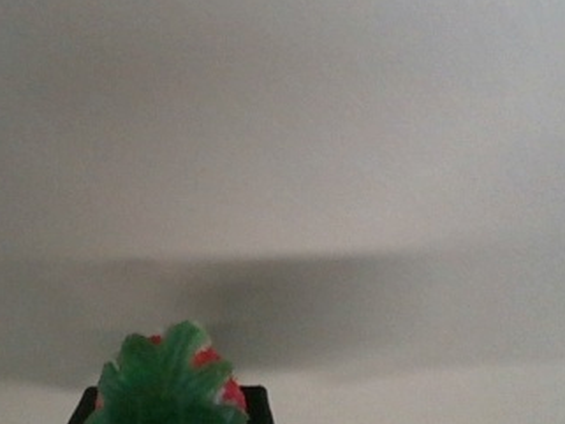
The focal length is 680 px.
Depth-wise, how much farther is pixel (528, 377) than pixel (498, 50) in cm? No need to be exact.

5cm

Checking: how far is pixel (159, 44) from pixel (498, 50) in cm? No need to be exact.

7cm

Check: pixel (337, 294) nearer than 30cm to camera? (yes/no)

yes

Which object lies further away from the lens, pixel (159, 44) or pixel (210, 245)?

pixel (210, 245)

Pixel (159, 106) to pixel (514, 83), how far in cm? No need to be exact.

7cm

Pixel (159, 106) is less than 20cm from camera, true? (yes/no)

yes

